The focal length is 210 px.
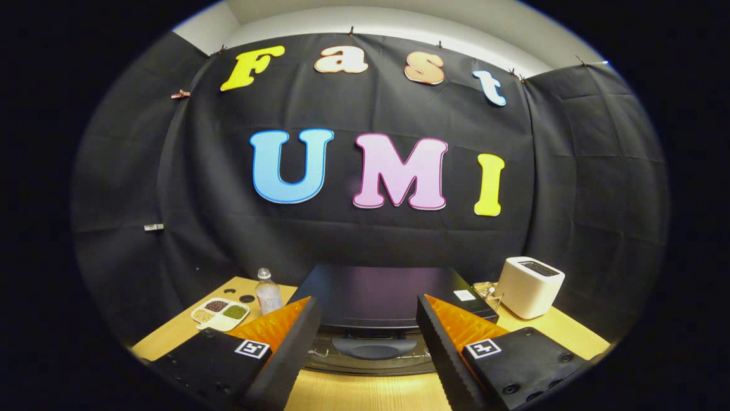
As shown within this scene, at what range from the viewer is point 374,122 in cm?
75.4

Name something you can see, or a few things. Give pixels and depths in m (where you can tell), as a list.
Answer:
- clear plastic bottle (267, 291)
- white pop-up toaster (529, 286): 0.389 m
- black toaster oven (375, 297): 0.311 m
- wooden table (363, 402)

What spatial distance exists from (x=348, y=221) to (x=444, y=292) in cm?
48.4

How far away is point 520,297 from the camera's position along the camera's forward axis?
1.368 ft

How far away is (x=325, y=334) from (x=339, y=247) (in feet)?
1.696

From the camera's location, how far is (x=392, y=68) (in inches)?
29.99

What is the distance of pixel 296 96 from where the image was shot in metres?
0.707

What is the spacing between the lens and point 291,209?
2.377ft

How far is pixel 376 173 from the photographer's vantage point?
2.471 feet

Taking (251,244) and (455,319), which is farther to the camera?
(251,244)

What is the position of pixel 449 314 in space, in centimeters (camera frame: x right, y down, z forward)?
(5.1, 7.5, 10.1)

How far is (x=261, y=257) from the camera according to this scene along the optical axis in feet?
2.317

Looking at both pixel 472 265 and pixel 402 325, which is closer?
pixel 402 325

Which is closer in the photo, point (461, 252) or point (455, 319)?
point (455, 319)

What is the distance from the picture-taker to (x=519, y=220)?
0.833m

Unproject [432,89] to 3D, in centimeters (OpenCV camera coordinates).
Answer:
(30.9, -62.7, 79.1)

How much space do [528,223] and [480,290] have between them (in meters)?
0.563

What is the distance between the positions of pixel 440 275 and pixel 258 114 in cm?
89.7
